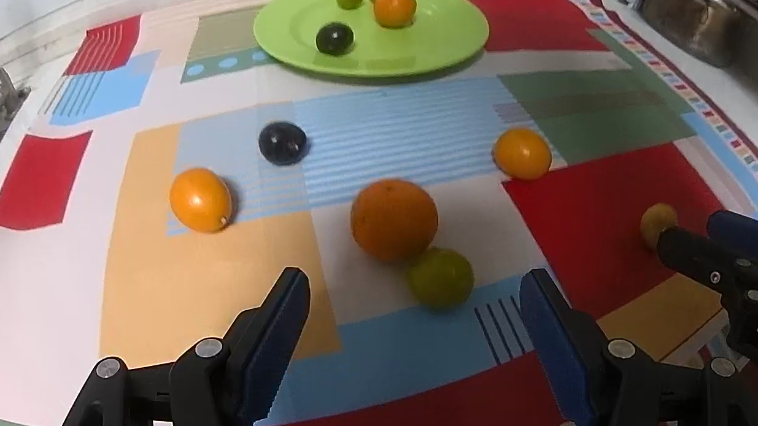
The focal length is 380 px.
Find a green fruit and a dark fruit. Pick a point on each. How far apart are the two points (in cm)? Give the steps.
Green fruit: pixel (441, 276), depth: about 15.4 cm
Dark fruit: pixel (281, 138), depth: about 20.3 cm
Offset across the image: about 10.7 cm
Depth offset = 20.3 - 15.4 = 4.9 cm
Distance = sqrt(offset across the image^2 + depth offset^2) = sqrt(10.7^2 + 4.9^2) = 11.8 cm
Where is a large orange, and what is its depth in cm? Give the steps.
Pixel: (393, 216)
Edge pixels: (350, 220), (437, 220)
Apparent size = 437 - 350 = 87 px
Actual size: about 3.9 cm
Distance = focal length * actual size / apparent size = 380 * 3.9 / 87 = 17.0 cm
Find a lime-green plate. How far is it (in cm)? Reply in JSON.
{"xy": [448, 30], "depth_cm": 33.7}
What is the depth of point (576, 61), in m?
0.348
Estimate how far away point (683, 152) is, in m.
0.270
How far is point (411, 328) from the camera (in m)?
0.159
